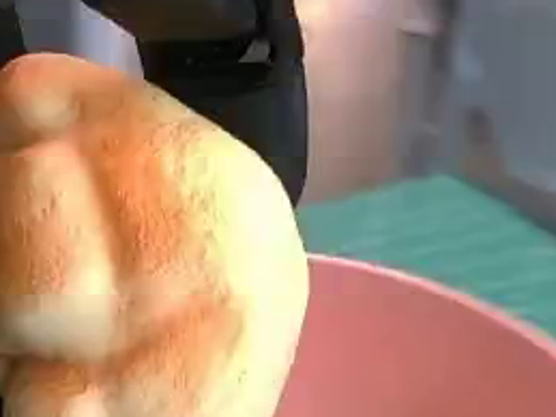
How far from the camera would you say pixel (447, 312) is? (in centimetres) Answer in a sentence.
Pixel (447, 312) has a depth from the camera of 29.6 cm.
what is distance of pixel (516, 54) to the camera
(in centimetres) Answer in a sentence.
The camera sees pixel (516, 54) at a depth of 98.3 cm.
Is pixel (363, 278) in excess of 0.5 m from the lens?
Nope
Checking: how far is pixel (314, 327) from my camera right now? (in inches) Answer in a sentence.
Measured from the camera, pixel (314, 327) is 12.2 in away.
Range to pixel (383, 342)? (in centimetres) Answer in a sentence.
The distance between the lens and pixel (383, 342) is 30.6 cm.
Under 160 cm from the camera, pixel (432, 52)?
Yep
